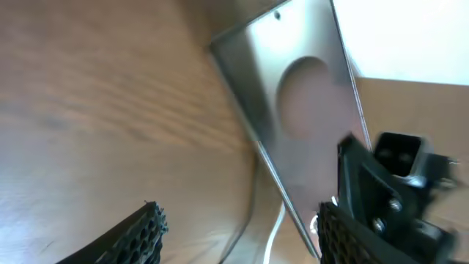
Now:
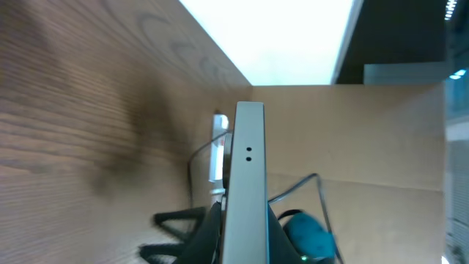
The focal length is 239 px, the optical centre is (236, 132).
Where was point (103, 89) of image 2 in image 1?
[153, 40]
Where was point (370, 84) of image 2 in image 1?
out of view
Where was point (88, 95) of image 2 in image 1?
[130, 44]
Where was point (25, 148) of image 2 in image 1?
[35, 94]
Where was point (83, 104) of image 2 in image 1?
[123, 54]
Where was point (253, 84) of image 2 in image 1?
[362, 75]
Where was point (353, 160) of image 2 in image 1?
out of view
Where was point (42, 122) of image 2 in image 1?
[63, 66]
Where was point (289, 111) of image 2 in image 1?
[407, 117]
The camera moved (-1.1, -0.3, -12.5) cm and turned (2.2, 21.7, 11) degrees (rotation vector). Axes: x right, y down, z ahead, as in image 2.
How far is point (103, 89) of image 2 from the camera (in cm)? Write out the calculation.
Match in image 1: (153, 40)
Lens distortion: small
Corrected for the turn = (153, 40) rotated by (-2.2, -21.7, -11) degrees = (11, 60)
Disparity in x = 11 - 103 = -92 px
Pixels from centre = 11 - 236 = -225 px
Depth = (focal length * move right - pixels from centre * move ahead) / disparity = (239 * (-1.1) - (-225) * (-12.5)) / (-92) = (-262.9 - 2812.5) / (-92) = -3075.4 / (-92) = 33.4 cm
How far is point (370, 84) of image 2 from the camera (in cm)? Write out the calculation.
Match in image 1: out of view, so can't triangulate
Estimated depth: about 98.3 cm
